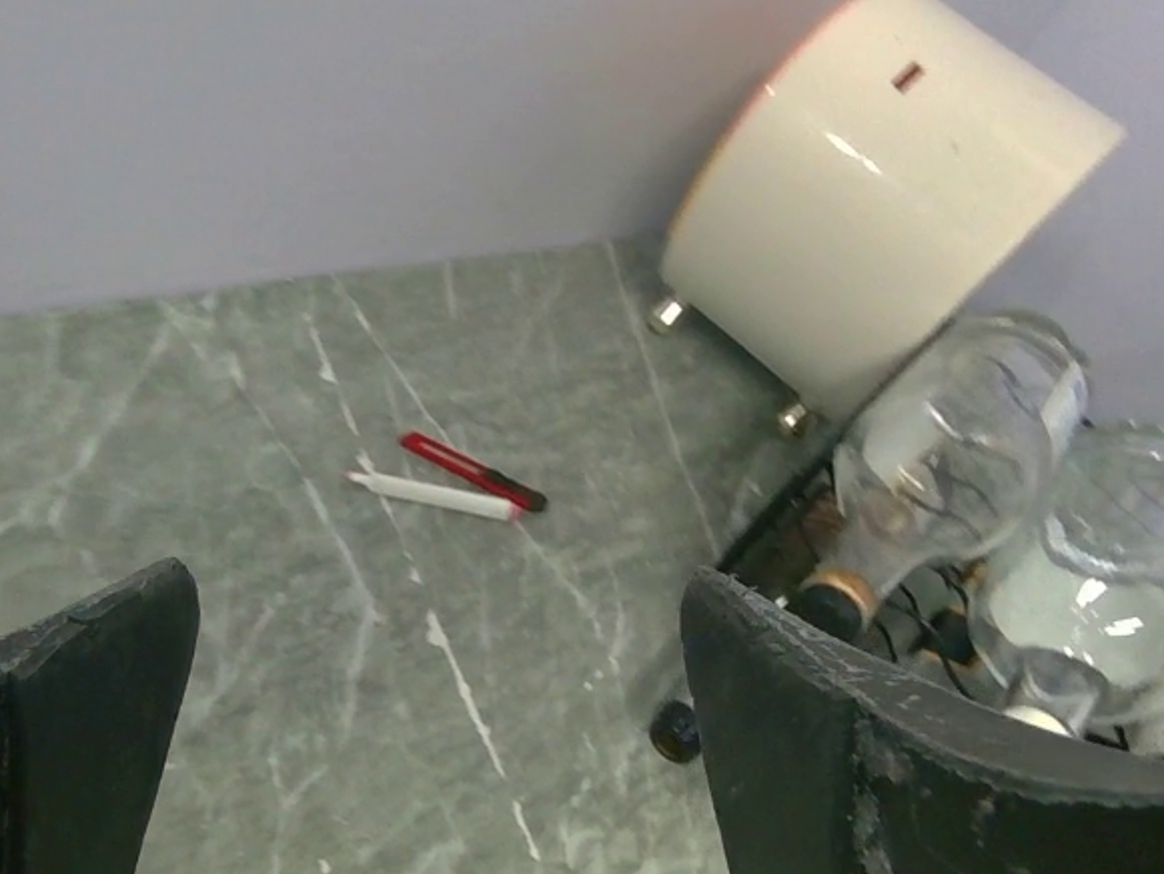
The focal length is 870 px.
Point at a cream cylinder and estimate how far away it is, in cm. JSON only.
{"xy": [906, 151], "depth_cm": 47.9}
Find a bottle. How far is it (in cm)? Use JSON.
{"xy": [1106, 578], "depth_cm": 39.8}
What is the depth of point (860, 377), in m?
0.544
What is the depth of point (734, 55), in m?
0.625
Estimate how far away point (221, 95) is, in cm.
49.5
